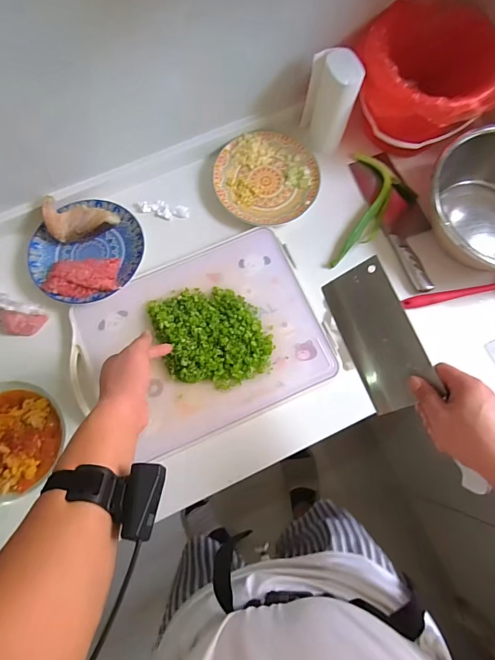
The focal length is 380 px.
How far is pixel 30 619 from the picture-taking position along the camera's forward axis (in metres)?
0.29

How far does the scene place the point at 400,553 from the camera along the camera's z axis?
4.585ft

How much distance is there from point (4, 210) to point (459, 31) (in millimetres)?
862

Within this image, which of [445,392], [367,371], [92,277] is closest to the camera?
[445,392]

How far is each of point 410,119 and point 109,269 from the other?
592 mm

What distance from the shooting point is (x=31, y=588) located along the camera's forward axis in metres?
0.30

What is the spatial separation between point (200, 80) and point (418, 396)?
2.206 feet

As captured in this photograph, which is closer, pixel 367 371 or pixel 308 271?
pixel 367 371

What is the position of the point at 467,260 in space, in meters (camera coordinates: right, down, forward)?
(0.390, -0.123, 0.679)

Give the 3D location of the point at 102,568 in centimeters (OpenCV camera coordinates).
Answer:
(-13.2, 21.8, 34.9)

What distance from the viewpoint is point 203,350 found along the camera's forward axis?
0.64 meters

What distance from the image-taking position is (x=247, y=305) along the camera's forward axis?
68.6 cm

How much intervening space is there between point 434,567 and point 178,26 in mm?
1664

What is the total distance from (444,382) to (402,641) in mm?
263

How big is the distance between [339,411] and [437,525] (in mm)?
939

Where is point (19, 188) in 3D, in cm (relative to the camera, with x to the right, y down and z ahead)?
(-42.1, -26.1, 70.9)

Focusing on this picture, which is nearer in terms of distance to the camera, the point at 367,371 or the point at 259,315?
the point at 367,371

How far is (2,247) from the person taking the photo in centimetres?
72.1

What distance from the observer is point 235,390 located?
2.167 feet

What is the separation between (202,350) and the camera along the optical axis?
2.112 ft

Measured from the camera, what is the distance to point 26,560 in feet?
1.04

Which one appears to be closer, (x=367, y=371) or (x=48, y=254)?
(x=367, y=371)

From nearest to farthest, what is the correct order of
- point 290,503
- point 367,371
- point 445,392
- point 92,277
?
point 445,392, point 367,371, point 92,277, point 290,503
